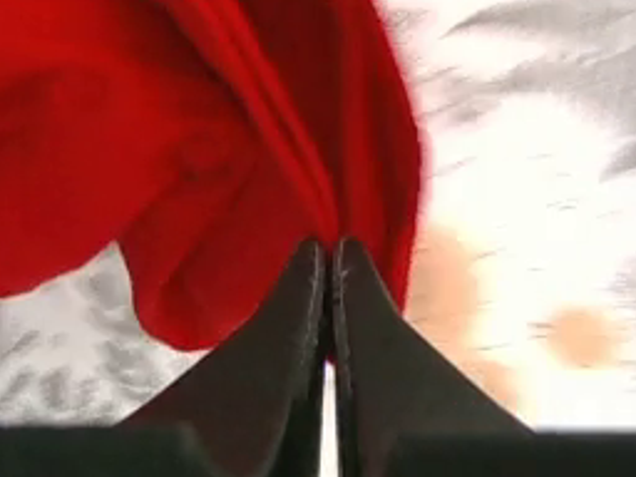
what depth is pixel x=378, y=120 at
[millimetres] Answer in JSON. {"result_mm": 160}
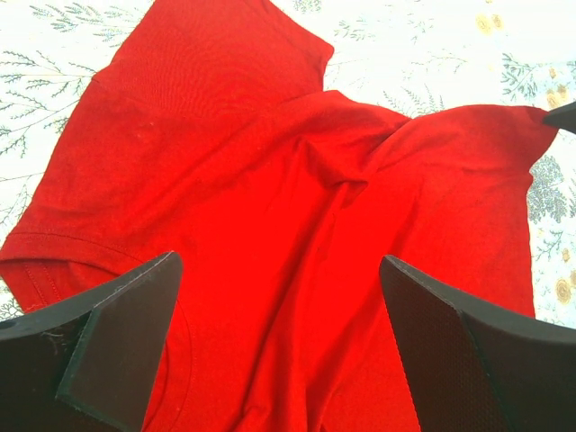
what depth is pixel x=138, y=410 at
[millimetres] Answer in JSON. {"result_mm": 109}
